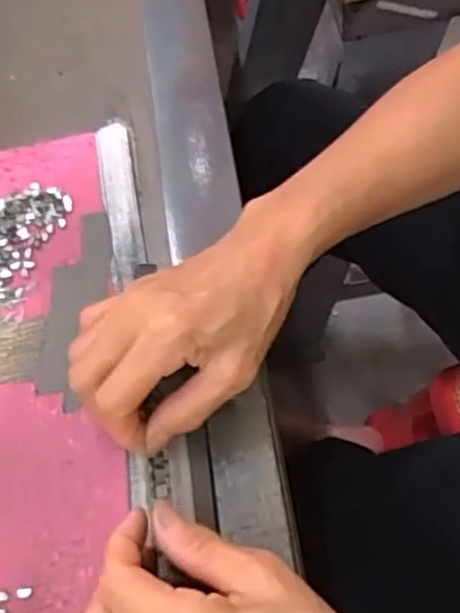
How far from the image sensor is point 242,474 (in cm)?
38.8

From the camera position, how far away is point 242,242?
1.166ft

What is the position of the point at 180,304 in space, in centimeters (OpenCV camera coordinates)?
(-2.3, -0.2, 33.1)

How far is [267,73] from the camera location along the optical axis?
1.077m

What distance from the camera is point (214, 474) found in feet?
1.284

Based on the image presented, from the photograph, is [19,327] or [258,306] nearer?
[258,306]

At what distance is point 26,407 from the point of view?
405 millimetres

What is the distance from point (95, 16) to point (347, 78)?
250 mm

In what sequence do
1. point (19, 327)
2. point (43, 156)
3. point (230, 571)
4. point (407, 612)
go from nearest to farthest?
point (230, 571) < point (19, 327) < point (43, 156) < point (407, 612)

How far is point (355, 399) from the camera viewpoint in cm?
110.7

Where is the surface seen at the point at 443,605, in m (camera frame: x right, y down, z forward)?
(0.164, 0.226, 0.559)

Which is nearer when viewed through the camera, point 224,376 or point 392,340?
point 224,376

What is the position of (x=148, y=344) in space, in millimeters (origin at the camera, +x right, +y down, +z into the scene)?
(-38, 17, 328)

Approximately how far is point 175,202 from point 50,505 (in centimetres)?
19.1

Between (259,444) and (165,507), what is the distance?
72mm

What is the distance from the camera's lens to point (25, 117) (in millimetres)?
492

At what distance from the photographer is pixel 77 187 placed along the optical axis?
454 mm

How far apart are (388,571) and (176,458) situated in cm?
28.6

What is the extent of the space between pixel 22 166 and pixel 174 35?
0.148 m

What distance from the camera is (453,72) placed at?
38.8cm

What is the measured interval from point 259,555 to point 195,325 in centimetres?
10.5

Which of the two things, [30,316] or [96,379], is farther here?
[30,316]

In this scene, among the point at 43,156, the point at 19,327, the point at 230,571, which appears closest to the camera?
the point at 230,571
